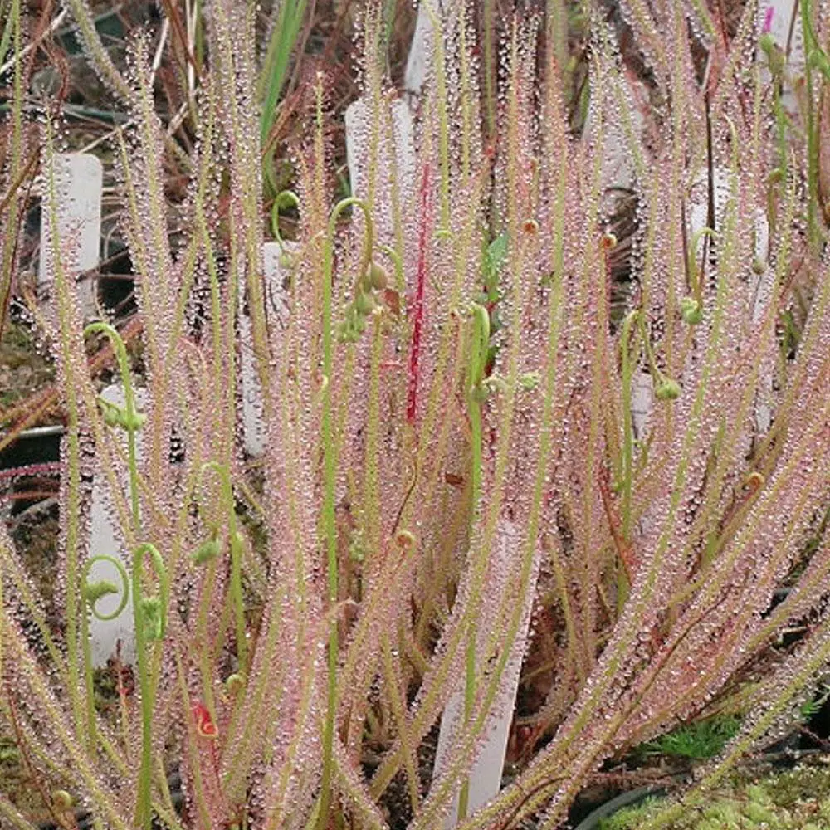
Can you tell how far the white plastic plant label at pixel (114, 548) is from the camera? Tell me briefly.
Depth: 27.1 inches.
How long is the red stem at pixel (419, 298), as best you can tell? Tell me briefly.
Somewhere around 3.0 inches.
